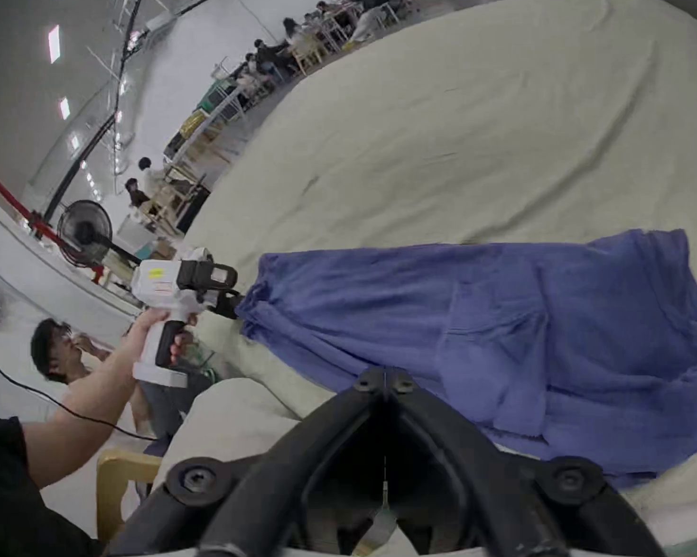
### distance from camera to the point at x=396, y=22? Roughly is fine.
Estimated at 3.24 metres.

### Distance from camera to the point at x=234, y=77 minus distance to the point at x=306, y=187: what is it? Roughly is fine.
The point at x=234, y=77 is 5.13 metres farther back.

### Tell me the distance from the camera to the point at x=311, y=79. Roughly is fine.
The point at x=311, y=79 sits about 1.27 metres away.

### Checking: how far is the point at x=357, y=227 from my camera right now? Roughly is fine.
I'd estimate 0.39 metres.

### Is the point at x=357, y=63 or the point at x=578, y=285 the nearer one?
Looks like the point at x=578, y=285.

